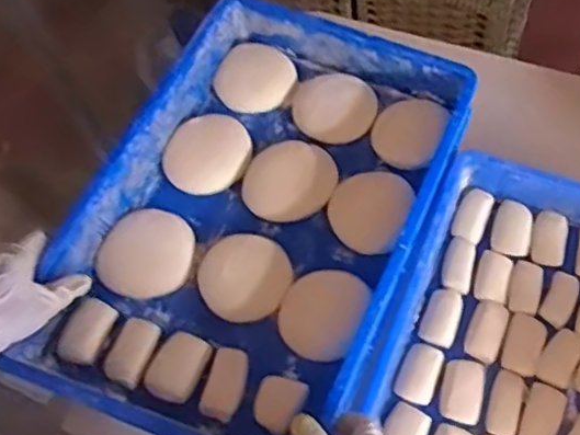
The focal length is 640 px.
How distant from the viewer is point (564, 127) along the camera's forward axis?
2.605 feet

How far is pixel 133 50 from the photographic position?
5.072 ft

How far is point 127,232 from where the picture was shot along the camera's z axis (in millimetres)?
691

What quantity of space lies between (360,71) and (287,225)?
0.211 metres

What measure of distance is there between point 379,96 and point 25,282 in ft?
1.383

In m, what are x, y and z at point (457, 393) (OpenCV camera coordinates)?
(0.172, 0.181, 0.619)

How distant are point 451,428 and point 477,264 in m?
0.186

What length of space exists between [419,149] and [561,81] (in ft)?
0.833

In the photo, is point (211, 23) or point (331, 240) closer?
point (331, 240)

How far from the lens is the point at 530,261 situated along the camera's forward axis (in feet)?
2.224

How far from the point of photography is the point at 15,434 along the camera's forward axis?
1460 mm

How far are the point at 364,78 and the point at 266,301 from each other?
0.973ft

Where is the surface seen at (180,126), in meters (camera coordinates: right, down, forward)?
(-0.112, -0.097, 0.754)

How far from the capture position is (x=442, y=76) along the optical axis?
0.703 metres

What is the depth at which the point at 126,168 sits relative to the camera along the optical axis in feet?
2.282

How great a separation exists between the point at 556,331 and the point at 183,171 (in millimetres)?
444

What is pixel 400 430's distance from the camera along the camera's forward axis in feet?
1.988

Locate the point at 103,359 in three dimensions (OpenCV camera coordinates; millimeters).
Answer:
(-173, 140, 656)

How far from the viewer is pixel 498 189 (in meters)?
0.699
